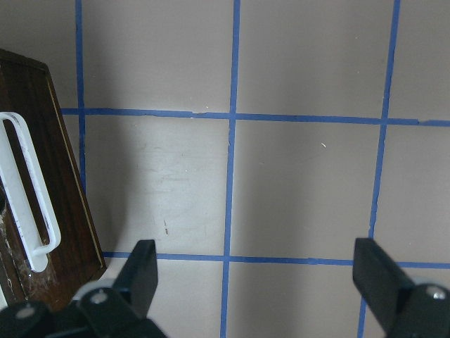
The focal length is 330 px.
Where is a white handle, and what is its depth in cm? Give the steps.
Location: (36, 251)
Endpoints: (1, 112), (47, 261)
Apparent span = sqrt((47 - 1)^2 + (261 - 112)^2) = 156 px
True span: about 17.9 cm
Depth = focal length * true span / apparent span = 330 * 17.9 / 156 = 37.9 cm
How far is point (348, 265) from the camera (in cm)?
55.4
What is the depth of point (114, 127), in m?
0.517
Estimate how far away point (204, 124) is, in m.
0.517
